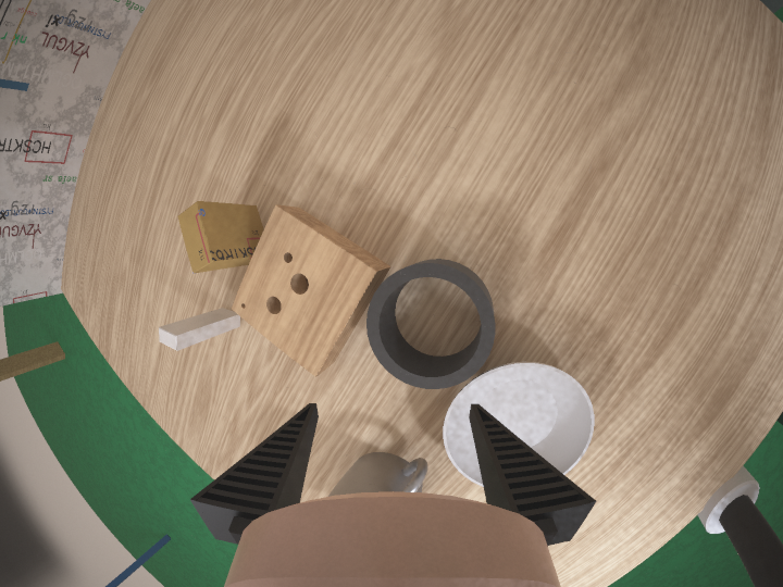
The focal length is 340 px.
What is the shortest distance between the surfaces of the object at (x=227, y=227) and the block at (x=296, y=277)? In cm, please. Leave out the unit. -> 0.4
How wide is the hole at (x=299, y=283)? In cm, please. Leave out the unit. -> 1.8
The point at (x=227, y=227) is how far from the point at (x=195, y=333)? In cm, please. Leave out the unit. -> 10.4
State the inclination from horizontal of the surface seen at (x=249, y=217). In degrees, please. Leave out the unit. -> 90
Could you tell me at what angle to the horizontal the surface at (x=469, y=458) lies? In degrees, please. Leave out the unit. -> 52
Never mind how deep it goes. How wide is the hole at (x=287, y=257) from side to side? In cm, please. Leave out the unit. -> 0.9
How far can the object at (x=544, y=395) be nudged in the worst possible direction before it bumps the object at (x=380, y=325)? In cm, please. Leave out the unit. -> 0.6
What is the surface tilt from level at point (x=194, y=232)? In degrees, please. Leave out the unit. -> 0
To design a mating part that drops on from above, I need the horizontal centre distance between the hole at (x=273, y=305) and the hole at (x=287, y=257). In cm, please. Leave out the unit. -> 4.5
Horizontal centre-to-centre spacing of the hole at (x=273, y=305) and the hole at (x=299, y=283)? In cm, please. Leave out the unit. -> 3.4
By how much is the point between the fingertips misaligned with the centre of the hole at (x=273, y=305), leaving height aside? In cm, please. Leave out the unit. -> 14.3
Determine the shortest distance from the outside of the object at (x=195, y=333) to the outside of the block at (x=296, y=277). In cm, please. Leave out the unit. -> 2.7
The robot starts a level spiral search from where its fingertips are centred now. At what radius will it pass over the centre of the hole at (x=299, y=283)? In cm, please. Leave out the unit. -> 11.9
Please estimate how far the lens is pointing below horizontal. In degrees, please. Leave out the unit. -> 72
